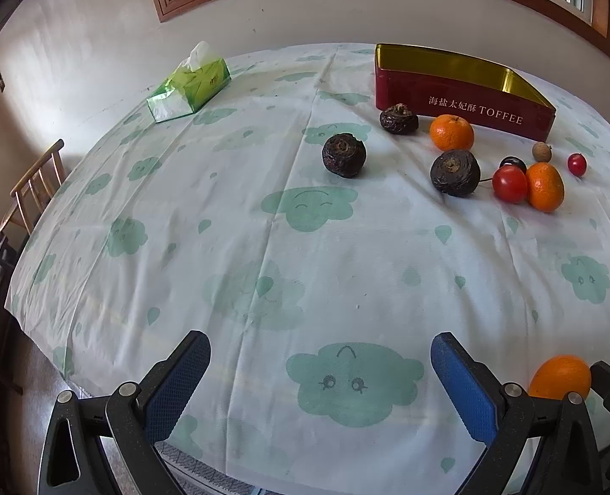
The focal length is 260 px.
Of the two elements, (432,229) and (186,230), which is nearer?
(432,229)

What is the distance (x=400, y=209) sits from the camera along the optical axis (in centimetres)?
17.4

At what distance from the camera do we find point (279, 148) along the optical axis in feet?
0.785

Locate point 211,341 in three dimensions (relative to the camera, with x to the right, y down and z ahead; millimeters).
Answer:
(-56, 55, 142)

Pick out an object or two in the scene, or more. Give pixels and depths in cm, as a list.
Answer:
- table (241, 240): 18.1 cm

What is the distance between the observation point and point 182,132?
0.312 meters

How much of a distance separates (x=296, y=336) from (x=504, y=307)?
0.125 meters

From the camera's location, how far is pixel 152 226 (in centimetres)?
21.0

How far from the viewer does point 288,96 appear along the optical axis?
1.029ft

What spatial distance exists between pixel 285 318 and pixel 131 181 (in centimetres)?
27.1

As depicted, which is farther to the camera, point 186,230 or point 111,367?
point 186,230

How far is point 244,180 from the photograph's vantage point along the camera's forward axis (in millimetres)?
219

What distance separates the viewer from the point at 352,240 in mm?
166

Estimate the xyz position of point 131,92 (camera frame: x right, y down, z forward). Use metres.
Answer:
(-0.769, -0.683, 0.807)

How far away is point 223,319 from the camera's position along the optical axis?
14.9 cm

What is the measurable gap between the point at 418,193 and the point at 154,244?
0.215 meters

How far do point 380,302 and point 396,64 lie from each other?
0.392m
